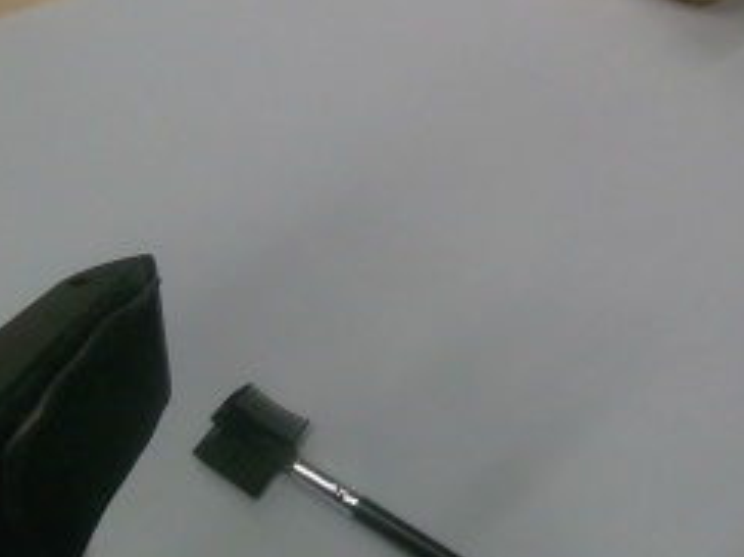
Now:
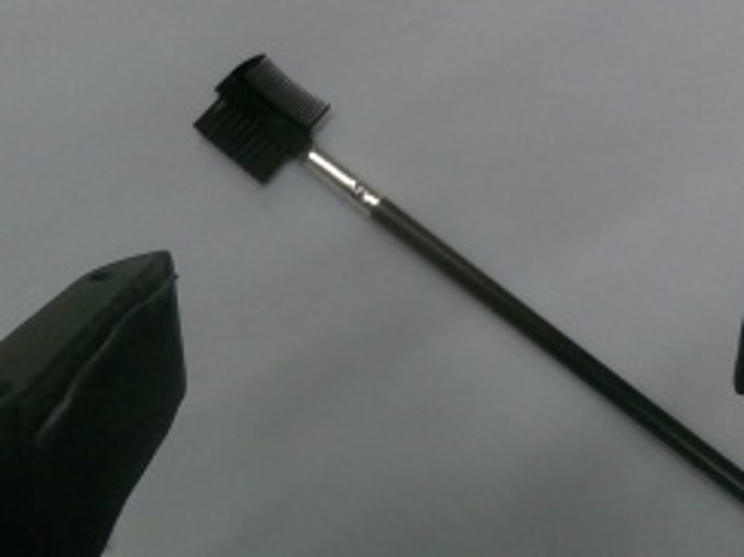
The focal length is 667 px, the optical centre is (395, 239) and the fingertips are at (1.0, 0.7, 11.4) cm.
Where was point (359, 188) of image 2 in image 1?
[340, 490]
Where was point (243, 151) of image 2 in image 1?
[236, 470]
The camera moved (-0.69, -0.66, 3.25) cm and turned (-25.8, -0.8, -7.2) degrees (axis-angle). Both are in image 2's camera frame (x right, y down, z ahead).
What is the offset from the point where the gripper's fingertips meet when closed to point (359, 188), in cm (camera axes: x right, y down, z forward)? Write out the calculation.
Match in image 1: (340, 490)
Lens distortion: small
Corrected for the turn = (340, 490) rotated by (25.8, 0.8, 7.2) degrees = (342, 172)
Shift in x = 342 − 359 = -17 px
Pixels from centre = 342 − 395 = -53 px
Depth = (focal length × move right − pixels from centre × move ahead) ÷ shift = (667 × (-0.69) − (-53) × 3.25) ÷ (-17) = (-460.23 − (-172.25)) ÷ (-17) = -287.98 ÷ (-17) = 16.9 cm
Right of the camera = (x − centre x) × depth ÷ focal length = (359 − 395) × 16.9 ÷ 667 = -0.9 cm
Down from the camera = (y − centre y) × depth ÷ focal length = (188 − 239) × 16.9 ÷ 667 = -1.3 cm
From the fingertips = (right, down, depth) − fingertips = (-0.9, -1.3, 16.9) − (1.0, 0.7, 11.4) = (-1.9, -2.0, 5.5) cm
If I closed now, would that point be between the fingertips? no
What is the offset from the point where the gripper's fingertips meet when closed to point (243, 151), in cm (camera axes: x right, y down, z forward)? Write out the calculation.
Match in image 1: (236, 470)
Lens distortion: small, but the point shifts too little to triangulate reliably
Depth by eye ≈ 16.0 cm
Right of the camera = (x − centre x) × depth ÷ focal length = (243 − 395) × 16.0 ÷ 667 = -3.6 cm
Down from the camera = (y − centre y) × depth ÷ focal length = (151 − 239) × 16.0 ÷ 667 = -2.1 cm
From the fingertips = (right, down, depth) − fingertips = (-3.6, -2.1, 16.0) − (1.0, 0.7, 11.4) = (-4.6, -2.8, 4.6) cm
If I closed now, would that point be between the fingertips? no
